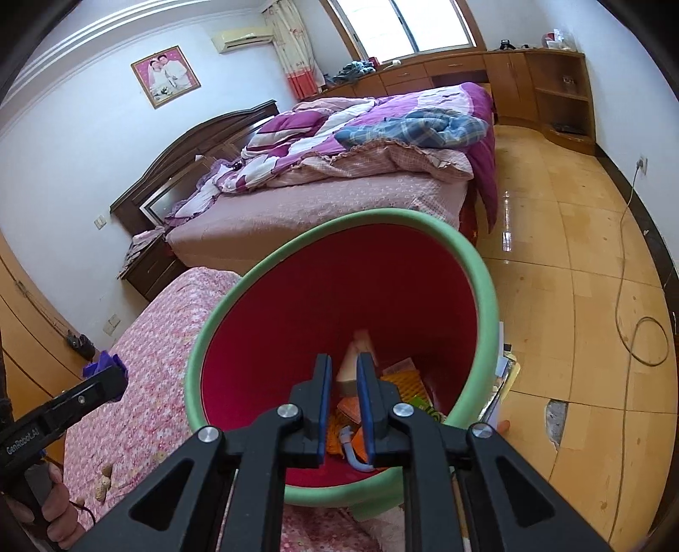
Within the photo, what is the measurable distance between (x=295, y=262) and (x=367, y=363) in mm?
188

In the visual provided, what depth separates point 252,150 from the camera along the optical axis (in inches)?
61.25

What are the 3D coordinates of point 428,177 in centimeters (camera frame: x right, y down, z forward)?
(19.5, -25.9, 51.1)

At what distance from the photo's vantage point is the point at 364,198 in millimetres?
569

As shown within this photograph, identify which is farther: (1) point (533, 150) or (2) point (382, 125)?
(1) point (533, 150)

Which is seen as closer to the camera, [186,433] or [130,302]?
[186,433]

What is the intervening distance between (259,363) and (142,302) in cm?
214.9

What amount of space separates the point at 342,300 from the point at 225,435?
0.792 feet

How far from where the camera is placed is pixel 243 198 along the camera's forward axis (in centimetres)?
116.5

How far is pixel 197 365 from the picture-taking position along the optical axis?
0.195m

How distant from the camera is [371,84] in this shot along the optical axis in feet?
7.112

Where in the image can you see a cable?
(641,325)

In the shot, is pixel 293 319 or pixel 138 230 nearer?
pixel 293 319

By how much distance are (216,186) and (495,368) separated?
81.92 inches

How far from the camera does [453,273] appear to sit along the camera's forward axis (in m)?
0.183

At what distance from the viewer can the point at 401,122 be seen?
509 mm

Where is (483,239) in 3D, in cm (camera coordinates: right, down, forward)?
(58.0, -22.6, 92.7)

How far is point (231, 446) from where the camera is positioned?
0.208ft
